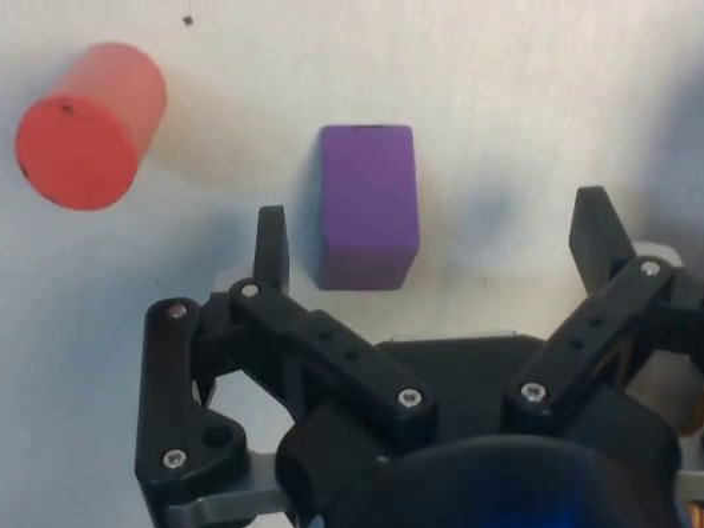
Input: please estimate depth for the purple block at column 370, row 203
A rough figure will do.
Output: 25 centimeters
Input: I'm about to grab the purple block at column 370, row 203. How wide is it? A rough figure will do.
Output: 3 centimeters
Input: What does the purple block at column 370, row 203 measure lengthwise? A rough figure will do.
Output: 5 centimeters
